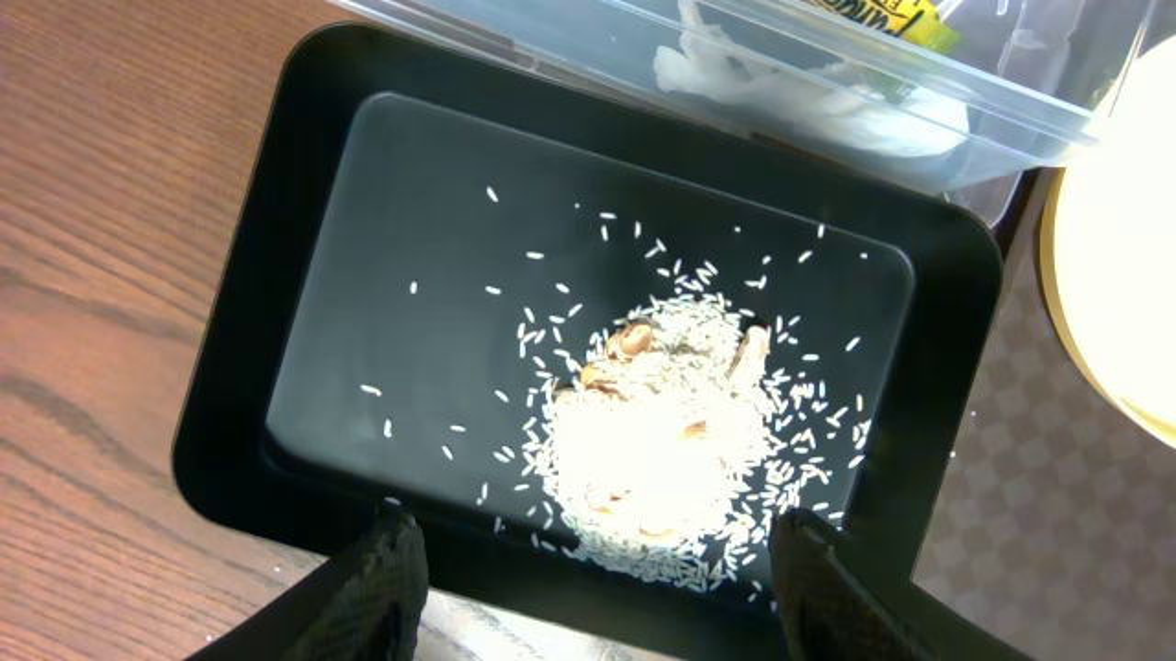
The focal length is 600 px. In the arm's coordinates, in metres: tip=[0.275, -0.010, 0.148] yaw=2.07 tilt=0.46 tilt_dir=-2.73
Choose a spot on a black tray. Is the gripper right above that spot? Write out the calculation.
Black tray: pixel (410, 125)
Going straight down, the gripper lands at: (574, 415)
Offset right in the picture ≈ -0.070 m
Offset up in the picture ≈ 0.119 m
Picture right, in the arm's axes = (cos(yaw), sin(yaw)) = (cos(2.07), sin(2.07)) = (-0.479, 0.878)
Picture up, in the arm's axes = (-sin(yaw), cos(yaw)) = (-0.878, -0.479)
Move = offset right * picture right + offset up * picture up = -0.070 * (-0.479, 0.878) + 0.119 * (-0.878, -0.479) = (-0.071, -0.118) m
Target = tip + move = (0.275, -0.010) + (-0.071, -0.118) = (0.204, -0.128) m
Length of the move = sqrt((-0.071)^2 + (-0.118)^2) = 0.138 m
Lined up (within 0.02 m)? 0.138 >= 0.02, so no
